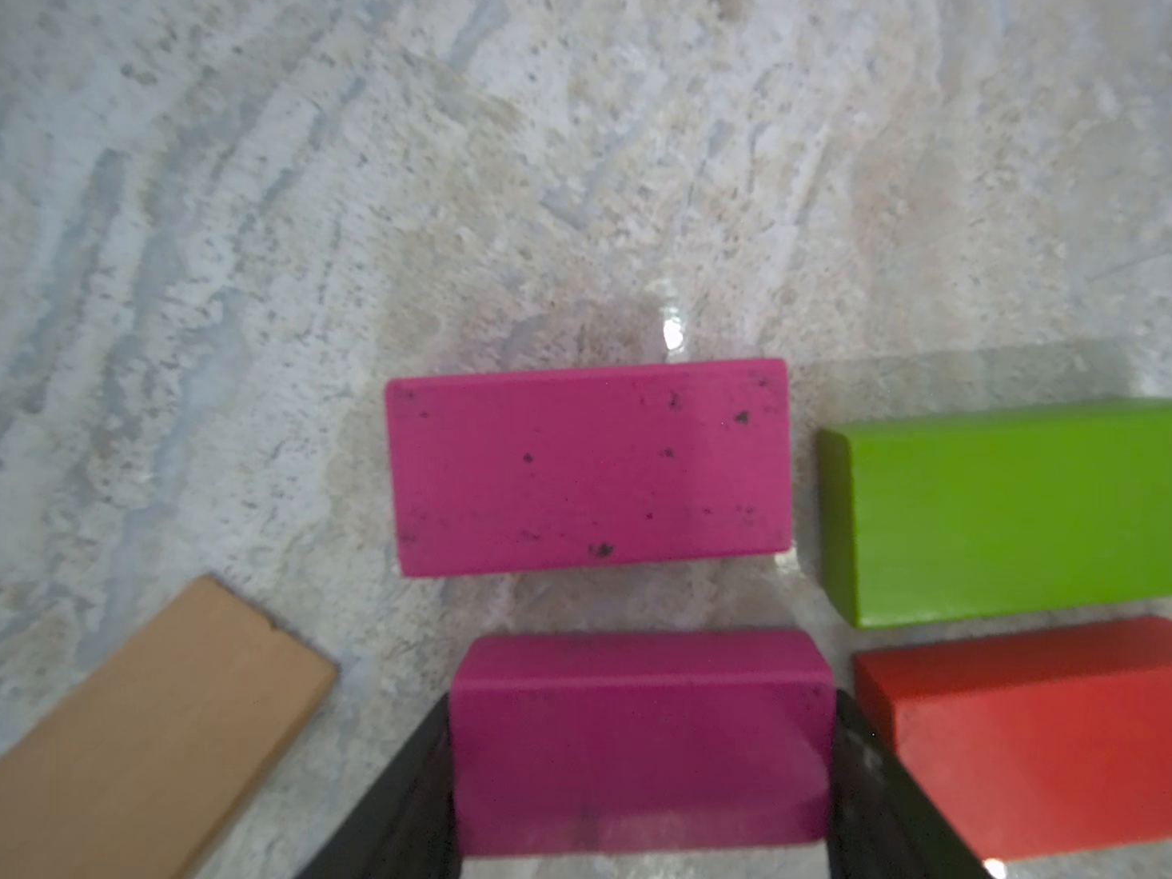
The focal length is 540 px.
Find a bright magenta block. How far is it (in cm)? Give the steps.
Location: (591, 468)
Endpoints: (392, 479), (791, 458)
Size in the image = √((791 - 392)² + (479 - 458)²) = 400 px
Real size ≈ 6.0 cm
Distance = focal length × real size / size in the image = 540 × 6.0 / 400 = 8.1 cm
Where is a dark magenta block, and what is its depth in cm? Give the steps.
Location: (641, 766)
Endpoints: (453, 748), (832, 738)
Size in the image = √((832 - 453)² + (748 - 738)²) = 379 px
Real size ≈ 5.9 cm
Distance = focal length × real size / size in the image = 540 × 5.9 / 379 = 8.4 cm
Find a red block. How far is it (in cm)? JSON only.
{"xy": [1053, 738], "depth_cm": 8.8}
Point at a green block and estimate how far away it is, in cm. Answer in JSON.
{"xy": [1028, 514], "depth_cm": 8.5}
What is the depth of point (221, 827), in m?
0.080
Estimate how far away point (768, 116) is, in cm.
9.2
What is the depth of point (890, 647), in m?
0.100
